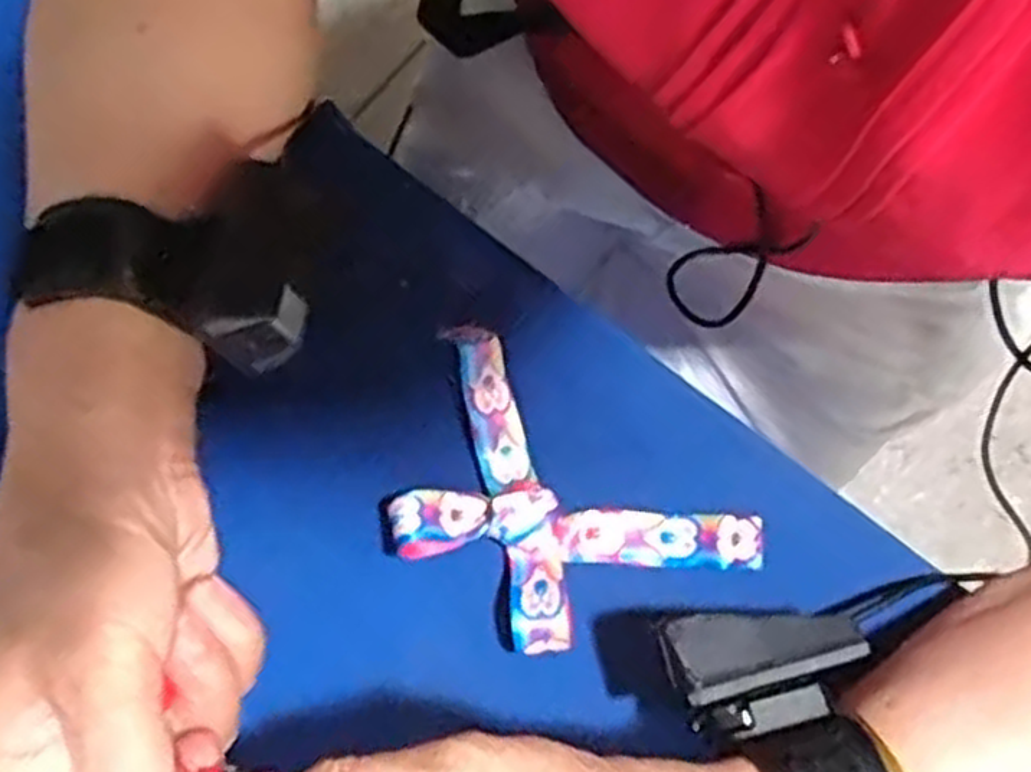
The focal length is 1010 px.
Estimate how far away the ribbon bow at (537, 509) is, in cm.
36.9
